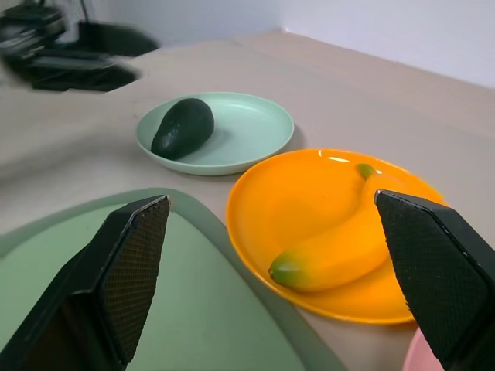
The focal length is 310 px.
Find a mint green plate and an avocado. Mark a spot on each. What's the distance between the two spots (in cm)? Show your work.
Mint green plate: pixel (253, 127), depth ≈ 39.4 cm
Avocado: pixel (188, 124), depth ≈ 34.8 cm
Difference in the image plane ≈ 7.6 cm
Depth difference = 39.4 - 34.8 = 4.6 cm
Distance = sqrt(difference in the image plane^2 + depth difference^2) = sqrt(7.6^2 + 4.6^2) = 8.9 cm
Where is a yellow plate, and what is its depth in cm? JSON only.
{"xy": [291, 197], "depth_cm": 28.1}
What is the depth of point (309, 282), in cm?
19.8
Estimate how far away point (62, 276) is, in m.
0.061
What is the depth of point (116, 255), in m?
0.064
